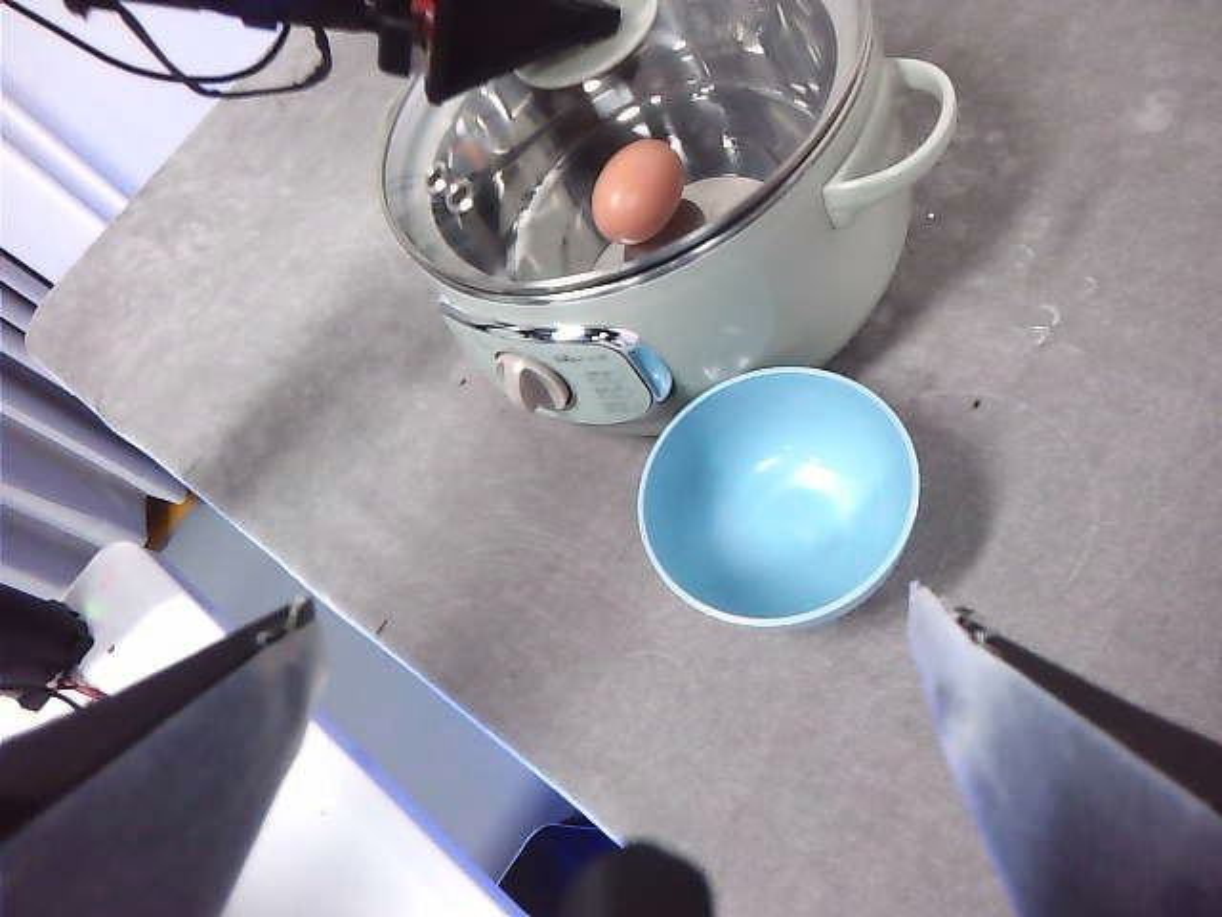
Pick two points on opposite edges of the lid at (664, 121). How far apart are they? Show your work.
Physical size: about 22.2 cm
Edge pixels: (397, 232), (867, 38)
Size in the image = sqrt((867 - 397)^2 + (232 - 38)^2) = 508 px
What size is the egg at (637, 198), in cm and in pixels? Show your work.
Physical size: about 5.1 cm
Edge pixels: (637, 140), (637, 243)
Size in the image = 243 - 140 = 103 px
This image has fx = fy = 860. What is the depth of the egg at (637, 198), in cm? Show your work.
Depth = focal length * physical size / size in the image = 860 * 5.1 / 103 = 42.6 cm
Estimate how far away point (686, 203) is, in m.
0.479
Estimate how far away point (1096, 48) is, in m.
0.473
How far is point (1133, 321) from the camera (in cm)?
39.5
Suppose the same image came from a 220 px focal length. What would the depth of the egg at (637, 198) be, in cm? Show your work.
Depth = focal length * physical size / size in the image = 220 * 5.1 / 103 = 10.9 cm
